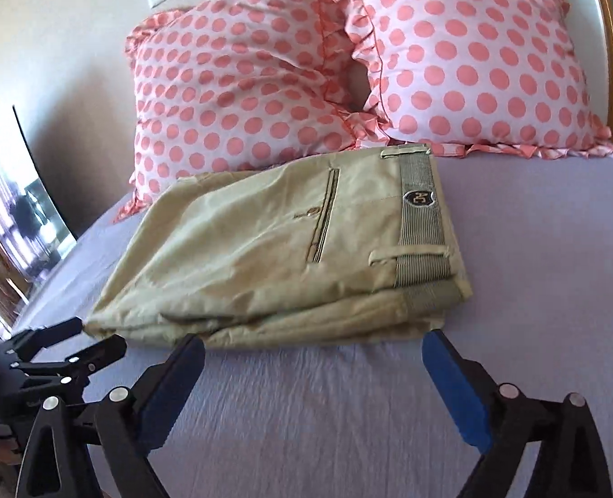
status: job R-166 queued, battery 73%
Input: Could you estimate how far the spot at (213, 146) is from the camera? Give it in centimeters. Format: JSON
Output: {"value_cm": 39.7}
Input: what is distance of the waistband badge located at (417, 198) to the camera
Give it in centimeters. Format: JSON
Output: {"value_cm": 20.0}
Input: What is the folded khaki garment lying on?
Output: It's lying on a bed with a plain greyish-purple sheet.
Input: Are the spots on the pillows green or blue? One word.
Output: Pink
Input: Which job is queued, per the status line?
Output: Job R-166
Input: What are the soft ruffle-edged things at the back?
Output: They are pillows in polka-dot covers.
